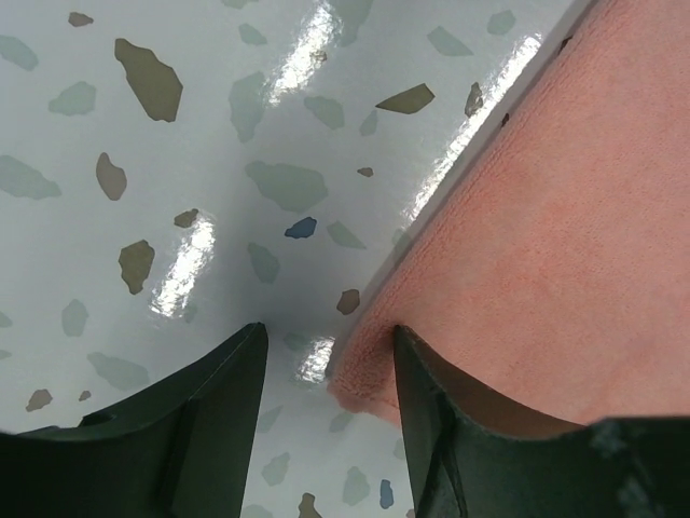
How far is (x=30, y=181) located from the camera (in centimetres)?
12.9

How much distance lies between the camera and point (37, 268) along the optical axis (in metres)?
0.14

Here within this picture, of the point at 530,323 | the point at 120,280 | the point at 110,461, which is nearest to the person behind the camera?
the point at 110,461

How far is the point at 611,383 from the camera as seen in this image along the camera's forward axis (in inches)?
6.99

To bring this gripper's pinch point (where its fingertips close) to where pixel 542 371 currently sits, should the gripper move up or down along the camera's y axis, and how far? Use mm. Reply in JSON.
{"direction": "down", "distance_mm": 20}

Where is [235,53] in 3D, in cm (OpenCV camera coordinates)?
(-3.5, -6.3, 12.5)

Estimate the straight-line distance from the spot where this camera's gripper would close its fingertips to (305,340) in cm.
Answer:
1.3

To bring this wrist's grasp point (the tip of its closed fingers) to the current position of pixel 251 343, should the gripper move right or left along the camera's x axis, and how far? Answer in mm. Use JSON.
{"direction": "left", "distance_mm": 21}

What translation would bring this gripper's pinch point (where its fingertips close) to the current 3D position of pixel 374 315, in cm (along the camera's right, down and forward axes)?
(1.6, -0.5, 0.5)

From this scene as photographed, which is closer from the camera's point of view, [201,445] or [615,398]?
[201,445]

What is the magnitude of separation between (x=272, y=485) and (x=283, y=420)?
0.03m

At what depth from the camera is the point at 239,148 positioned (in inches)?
5.24

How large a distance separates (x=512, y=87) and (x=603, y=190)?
51 mm

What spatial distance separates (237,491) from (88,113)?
0.12 meters

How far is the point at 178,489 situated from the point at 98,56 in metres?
0.12

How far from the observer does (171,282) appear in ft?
0.47

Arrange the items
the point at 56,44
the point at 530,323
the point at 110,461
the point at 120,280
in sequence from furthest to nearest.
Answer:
the point at 530,323, the point at 120,280, the point at 56,44, the point at 110,461

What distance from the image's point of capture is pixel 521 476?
0.159 feet

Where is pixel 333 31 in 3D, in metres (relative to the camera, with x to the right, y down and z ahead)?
(-0.006, -0.070, 0.126)

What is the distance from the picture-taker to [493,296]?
0.16m

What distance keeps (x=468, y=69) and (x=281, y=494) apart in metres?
0.18

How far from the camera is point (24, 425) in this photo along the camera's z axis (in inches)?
6.01

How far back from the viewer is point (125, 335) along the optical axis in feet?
0.48

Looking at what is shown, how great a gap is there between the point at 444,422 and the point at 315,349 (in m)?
0.09

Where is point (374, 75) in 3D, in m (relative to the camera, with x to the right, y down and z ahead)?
(0.007, -0.059, 0.131)

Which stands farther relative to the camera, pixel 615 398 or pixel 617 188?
pixel 615 398

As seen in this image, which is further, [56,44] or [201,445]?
[56,44]
